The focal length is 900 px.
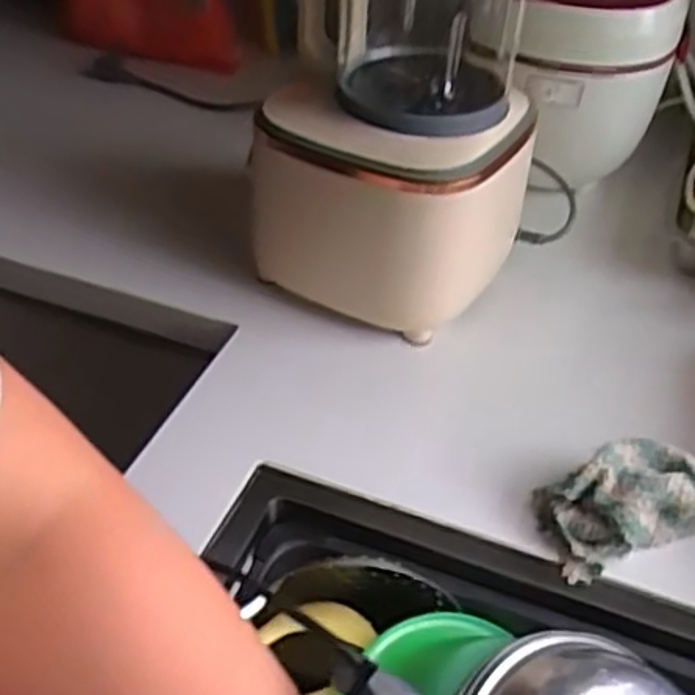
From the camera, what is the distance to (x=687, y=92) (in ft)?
3.36

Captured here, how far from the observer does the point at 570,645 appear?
50.4 centimetres

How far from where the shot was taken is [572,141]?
0.88 meters

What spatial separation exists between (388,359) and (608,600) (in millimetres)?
270

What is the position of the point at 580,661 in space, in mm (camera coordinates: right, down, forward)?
(124, 168, 488)

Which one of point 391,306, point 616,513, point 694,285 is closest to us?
point 616,513

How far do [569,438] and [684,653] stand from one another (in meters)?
0.24

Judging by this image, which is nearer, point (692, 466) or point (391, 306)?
point (692, 466)

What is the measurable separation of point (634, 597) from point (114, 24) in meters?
1.08

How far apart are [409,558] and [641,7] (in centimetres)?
53.7

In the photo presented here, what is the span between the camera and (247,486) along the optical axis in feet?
2.06

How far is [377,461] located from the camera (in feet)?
2.54

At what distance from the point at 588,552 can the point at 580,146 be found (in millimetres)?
453

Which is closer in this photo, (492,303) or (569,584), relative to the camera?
(569,584)

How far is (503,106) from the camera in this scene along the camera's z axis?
27.23 inches

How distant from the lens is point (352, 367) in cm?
75.6

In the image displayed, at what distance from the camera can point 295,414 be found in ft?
2.53

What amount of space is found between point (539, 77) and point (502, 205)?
0.19 metres

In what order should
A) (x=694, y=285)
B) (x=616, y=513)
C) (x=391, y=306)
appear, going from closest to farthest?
(x=616, y=513) < (x=391, y=306) < (x=694, y=285)

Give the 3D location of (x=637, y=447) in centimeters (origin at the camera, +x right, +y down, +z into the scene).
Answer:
(19.7, 6.8, 61.8)

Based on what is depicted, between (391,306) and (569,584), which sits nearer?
(569,584)

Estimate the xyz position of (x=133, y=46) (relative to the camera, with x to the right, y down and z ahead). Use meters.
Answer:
(-0.308, -0.434, 1.269)

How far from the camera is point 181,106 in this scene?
1120 millimetres
